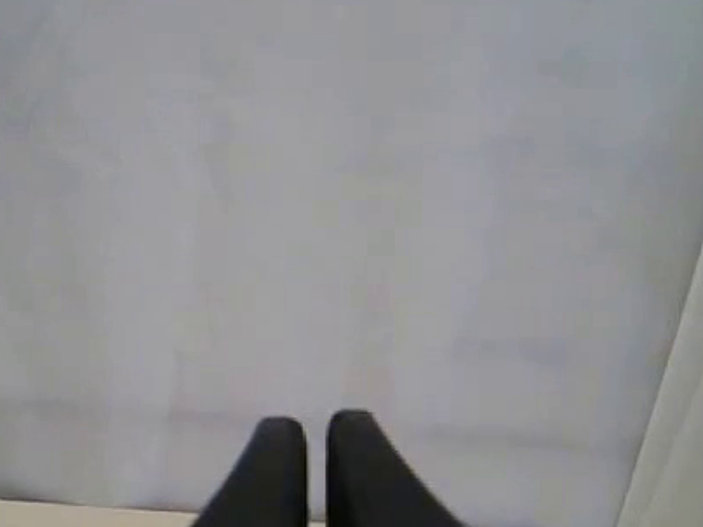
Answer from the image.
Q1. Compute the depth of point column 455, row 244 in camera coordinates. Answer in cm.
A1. 82.6

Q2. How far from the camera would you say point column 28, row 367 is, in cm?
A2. 85.0

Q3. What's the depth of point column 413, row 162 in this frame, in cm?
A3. 80.1

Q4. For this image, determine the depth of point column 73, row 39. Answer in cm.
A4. 75.7

